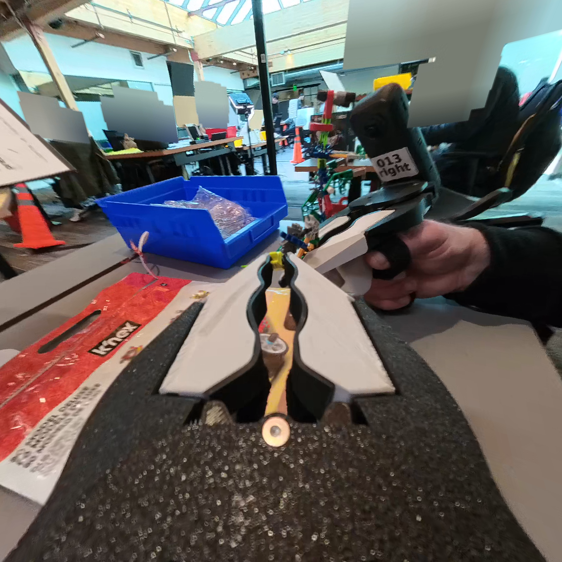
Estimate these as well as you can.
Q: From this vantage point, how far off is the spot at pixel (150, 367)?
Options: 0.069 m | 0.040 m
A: 0.069 m
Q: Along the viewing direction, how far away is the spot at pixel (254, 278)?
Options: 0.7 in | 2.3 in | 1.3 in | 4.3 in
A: 4.3 in
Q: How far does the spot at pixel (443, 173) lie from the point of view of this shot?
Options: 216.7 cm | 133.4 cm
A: 133.4 cm
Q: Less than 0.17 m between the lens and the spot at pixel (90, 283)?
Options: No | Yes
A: No
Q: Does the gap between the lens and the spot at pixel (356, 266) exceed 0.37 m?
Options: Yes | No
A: No
